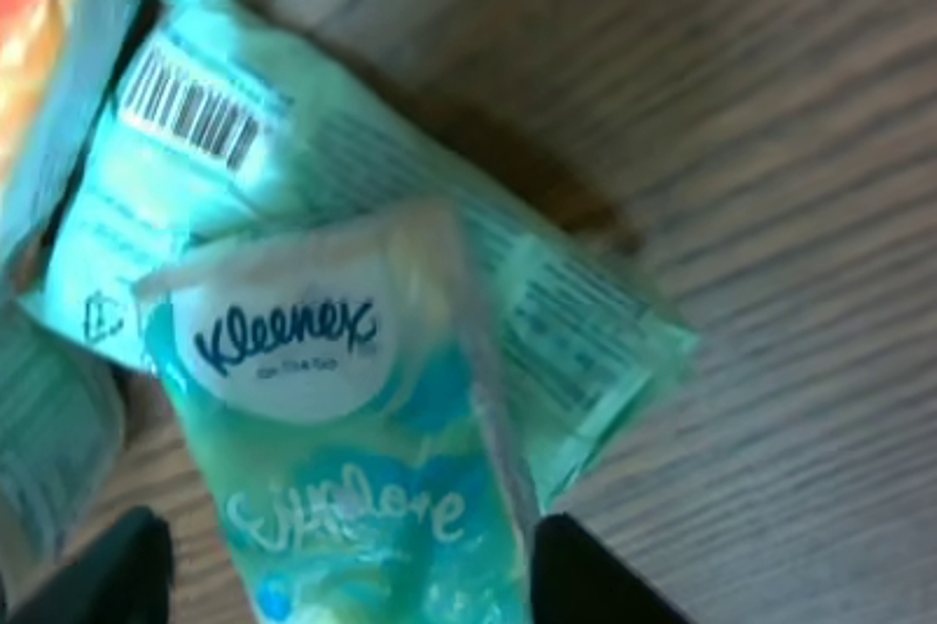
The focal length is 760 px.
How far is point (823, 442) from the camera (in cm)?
17.1
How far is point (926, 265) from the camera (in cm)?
15.2
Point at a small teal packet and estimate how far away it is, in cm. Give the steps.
Position in the image: (316, 330)
Opposite edges: (209, 482), (501, 408)
Size in the image = √((501 − 209)² + (482 − 408)²) = 301 px
Actual size ≈ 4.9 cm
Depth = focal length × actual size ÷ size in the image = 760 × 4.9 ÷ 301 = 12.4 cm
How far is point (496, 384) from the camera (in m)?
0.12
